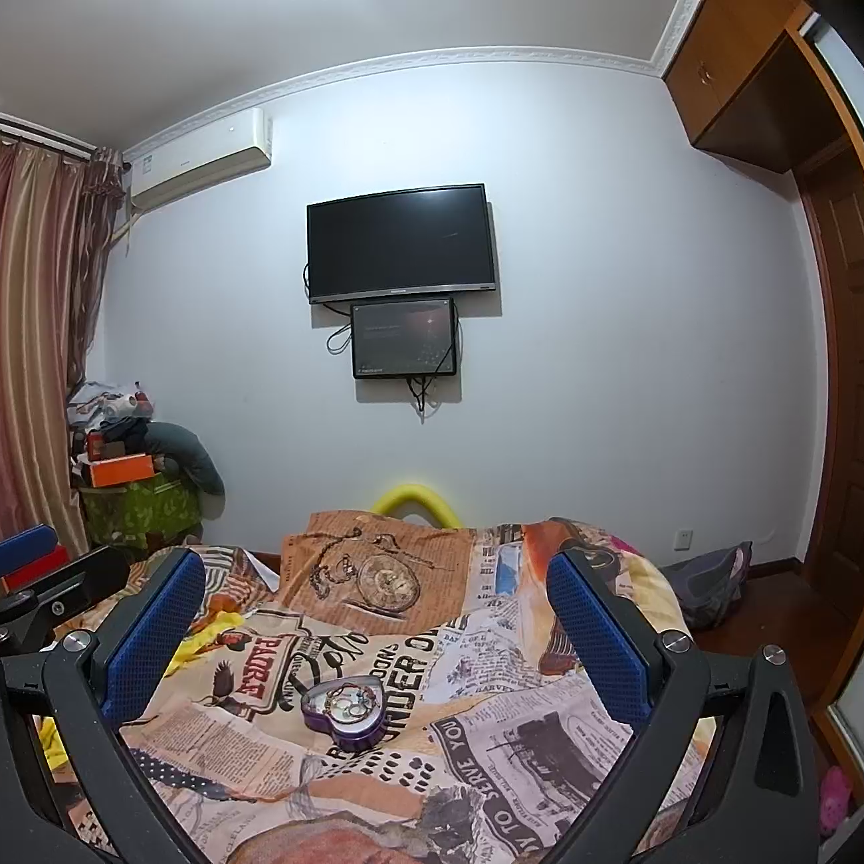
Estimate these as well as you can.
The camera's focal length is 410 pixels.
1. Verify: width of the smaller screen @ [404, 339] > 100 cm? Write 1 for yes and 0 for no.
0
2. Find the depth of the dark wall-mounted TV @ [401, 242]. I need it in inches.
56.9
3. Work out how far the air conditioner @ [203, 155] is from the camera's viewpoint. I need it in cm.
152.5
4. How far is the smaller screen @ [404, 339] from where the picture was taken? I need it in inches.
58.9
